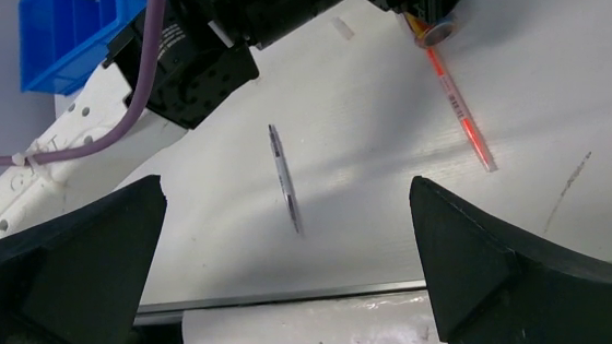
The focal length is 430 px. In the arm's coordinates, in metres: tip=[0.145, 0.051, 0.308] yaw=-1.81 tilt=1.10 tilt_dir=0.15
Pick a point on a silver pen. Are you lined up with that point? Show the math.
Silver pen: at (284, 175)
Where the gripper would land if lowered vertically: (497, 179)
Error right in the picture ≈ -0.240 m
Error up in the picture ≈ 0.003 m
Picture right, in the arm's axes = (cos(yaw), sin(yaw)) = (cos(-1.81), sin(-1.81)) = (-0.237, -0.972)
Picture up, in the arm's axes = (-sin(yaw), cos(yaw)) = (0.972, -0.237)
Move = error right × picture right + error up × picture up = -0.240 × (-0.237, -0.972) + 0.003 × (0.972, -0.237) = (0.060, 0.233) m
Goal = tip + move = (0.145, 0.051) + (0.060, 0.233) = (0.205, 0.284) m
Length of the move = √(0.060² + 0.233²) = 0.241 m
Lined up (within 0.02 m)? 0.241 ≥ 0.02, so no
